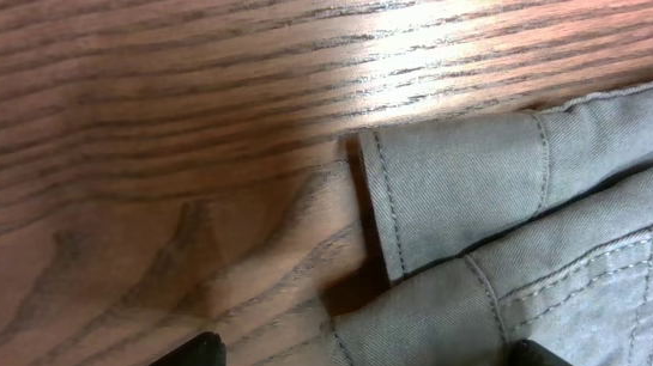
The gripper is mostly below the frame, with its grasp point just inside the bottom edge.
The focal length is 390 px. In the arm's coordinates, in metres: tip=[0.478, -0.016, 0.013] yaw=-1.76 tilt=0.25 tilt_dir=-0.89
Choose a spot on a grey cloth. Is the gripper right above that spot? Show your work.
Grey cloth: pixel (615, 279)
Where the gripper would land: (366, 354)
Gap right in the image ≈ 0.063 m
Gap up in the image ≈ 0.017 m
Image right, in the arm's axes = (cos(yaw), sin(yaw)) = (cos(-1.76), sin(-1.76)) = (-0.188, -0.982)
Image up, in the arm's axes = (-sin(yaw), cos(yaw)) = (0.982, -0.188)
Move = gap right × image right + gap up × image up = 0.063 × (-0.188, -0.982) + 0.017 × (0.982, -0.188) = (0.005, -0.065) m
New position = tip + move = (0.478, -0.016) + (0.005, -0.065) = (0.483, -0.081) m
Distance to move = √(0.005² + (-0.065)²) = 0.065 m
Lined up (within 0.02 m)? 0.065 ≥ 0.02, so no
